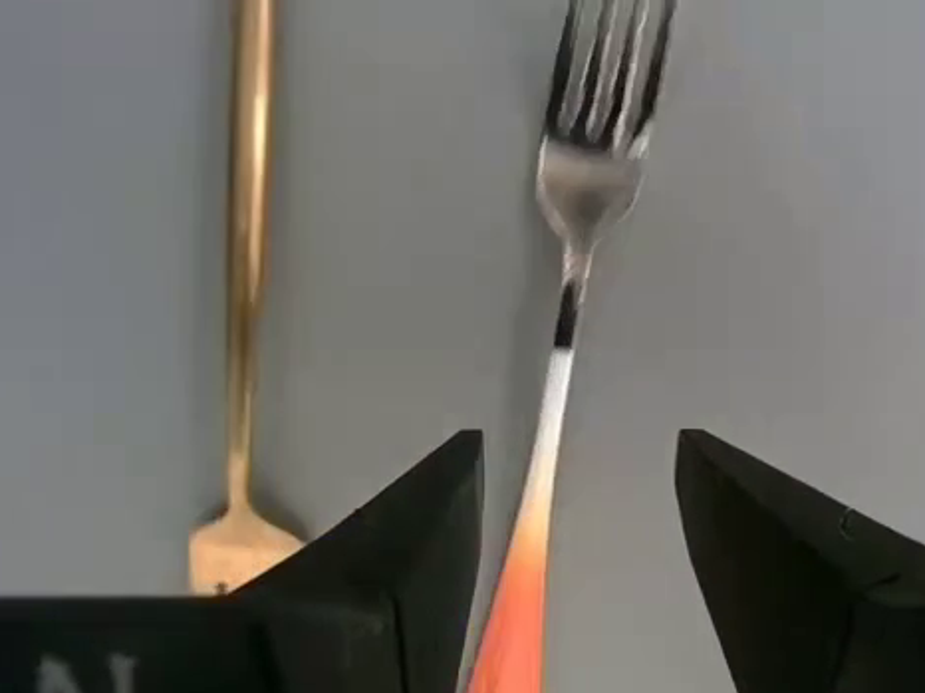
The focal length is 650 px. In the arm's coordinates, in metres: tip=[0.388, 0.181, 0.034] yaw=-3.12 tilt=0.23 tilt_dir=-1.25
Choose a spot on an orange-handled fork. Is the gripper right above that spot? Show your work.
Orange-handled fork: at (558, 360)
Where the gripper would land: (597, 420)
Gap right in the image ~ -0.009 m
Gap up in the image ~ 0.014 m
Image right, in the arm's axes = (cos(yaw), sin(yaw)) = (cos(-3.12), sin(-3.12)) = (-1.000, -0.022)
Image up, in the arm's axes = (-sin(yaw), cos(yaw)) = (0.022, -1.000)
Move = gap right * image right + gap up * image up = -0.009 * (-1.000, -0.022) + 0.014 * (0.022, -1.000) = (0.009, -0.014) m
Goal = tip + move = (0.388, 0.181) + (0.009, -0.014) = (0.397, 0.167) m
Distance to move = sqrt(0.009**2 + (-0.014)**2) = 0.017 m
Lined up (within 0.02 m)? 0.017 < 0.02, so yes
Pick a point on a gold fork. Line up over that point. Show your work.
Gold fork: at (245, 300)
Where the gripper would land: (597, 420)
Gap right in the image ~ -0.073 m
Gap up in the image ~ 0.027 m
Image right, in the arm's axes = (cos(yaw), sin(yaw)) = (cos(-3.12), sin(-3.12)) = (-1.000, -0.022)
Image up, in the arm's axes = (-sin(yaw), cos(yaw)) = (0.022, -1.000)
Move = gap right * image right + gap up * image up = -0.073 * (-1.000, -0.022) + 0.027 * (0.022, -1.000) = (0.074, -0.025) m
Goal = tip + move = (0.388, 0.181) + (0.074, -0.025) = (0.462, 0.156) m
Distance to move = sqrt(0.074**2 + (-0.025)**2) = 0.078 m
Already lined up (within 0.02 m)? 0.078 >= 0.02, so no
